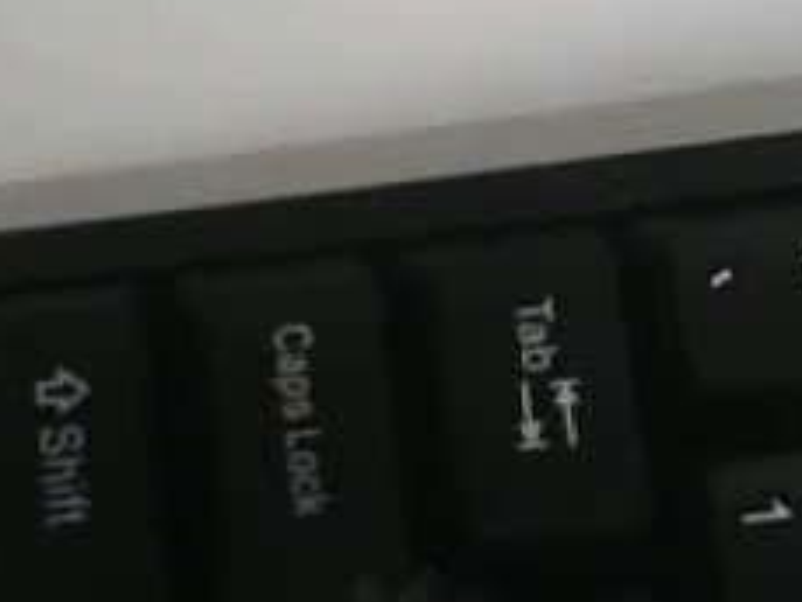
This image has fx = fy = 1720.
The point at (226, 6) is 0.0 cm above the table.
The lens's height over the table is 14.8 cm.
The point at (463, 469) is 1.7 cm above the table.
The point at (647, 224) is 1.6 cm above the table.
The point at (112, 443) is 1.6 cm above the table.
